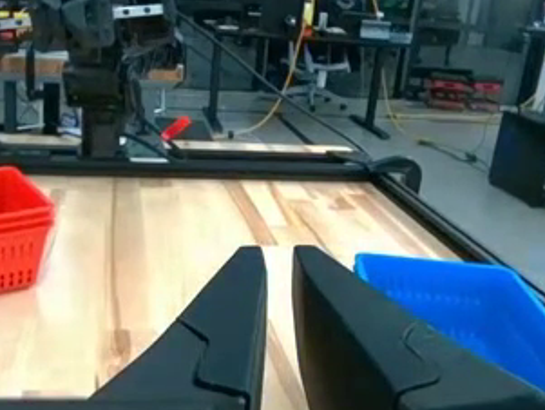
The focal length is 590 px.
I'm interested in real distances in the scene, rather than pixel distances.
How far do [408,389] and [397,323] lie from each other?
15 mm

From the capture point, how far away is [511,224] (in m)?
3.271

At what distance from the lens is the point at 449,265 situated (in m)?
0.418

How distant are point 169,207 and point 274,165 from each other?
228 mm

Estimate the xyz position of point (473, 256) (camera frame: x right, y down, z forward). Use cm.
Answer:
(21.2, 5.4, 64.3)

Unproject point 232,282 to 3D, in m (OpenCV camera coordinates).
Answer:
(-0.006, 0.012, 0.090)

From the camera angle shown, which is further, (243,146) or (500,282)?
(243,146)

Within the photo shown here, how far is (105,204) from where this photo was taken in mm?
697

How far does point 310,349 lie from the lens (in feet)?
0.313

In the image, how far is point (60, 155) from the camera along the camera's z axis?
2.617 ft

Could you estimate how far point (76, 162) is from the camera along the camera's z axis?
30.37 inches

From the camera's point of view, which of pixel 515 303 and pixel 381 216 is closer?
pixel 515 303

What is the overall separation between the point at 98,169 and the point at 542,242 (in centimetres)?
278.4

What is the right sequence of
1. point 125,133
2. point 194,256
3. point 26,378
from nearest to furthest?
point 26,378, point 194,256, point 125,133

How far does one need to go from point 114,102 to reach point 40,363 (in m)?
0.392

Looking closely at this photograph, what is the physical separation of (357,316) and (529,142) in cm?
391.6

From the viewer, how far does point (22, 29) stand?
55.6 cm

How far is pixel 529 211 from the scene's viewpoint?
349.2 cm

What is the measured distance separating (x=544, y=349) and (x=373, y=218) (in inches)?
15.11

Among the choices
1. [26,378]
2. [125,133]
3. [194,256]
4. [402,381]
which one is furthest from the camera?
[125,133]

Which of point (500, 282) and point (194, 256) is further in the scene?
point (194, 256)

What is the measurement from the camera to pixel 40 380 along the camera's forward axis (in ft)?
1.247

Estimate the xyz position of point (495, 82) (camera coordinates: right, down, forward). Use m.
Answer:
(1.807, -1.000, 4.898)
